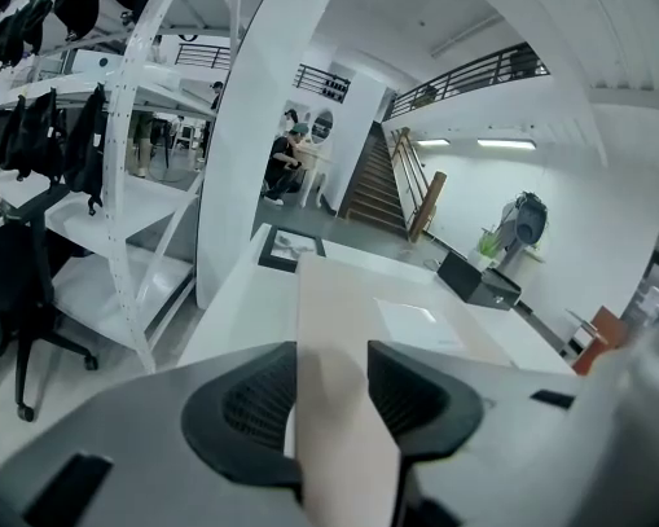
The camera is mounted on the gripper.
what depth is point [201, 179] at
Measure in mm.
757 millimetres.
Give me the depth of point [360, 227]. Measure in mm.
2983 millimetres.
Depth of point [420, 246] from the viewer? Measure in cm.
327.2 centimetres.
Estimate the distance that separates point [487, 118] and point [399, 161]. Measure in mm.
2292 millimetres.
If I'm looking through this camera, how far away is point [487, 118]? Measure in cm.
230.0 centimetres.
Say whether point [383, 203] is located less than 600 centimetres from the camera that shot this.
Yes.
